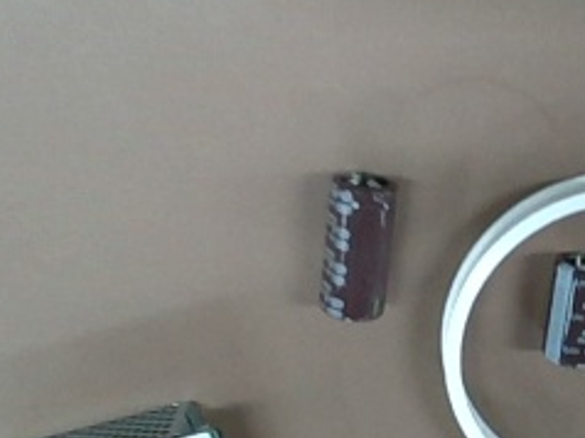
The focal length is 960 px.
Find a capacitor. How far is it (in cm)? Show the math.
Location: (360, 215)
Edge pixels: (351, 321), (364, 174)
Apparent size = √((364 − 351)² + (321 − 174)²) = 148 px
Physical size ≈ 6.6 cm
Depth = focal length × physical size ÷ apparent size = 960 × 6.6 ÷ 148 = 42.8 cm
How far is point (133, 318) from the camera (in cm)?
45.5
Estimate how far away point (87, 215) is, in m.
0.440
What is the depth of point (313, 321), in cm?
45.6
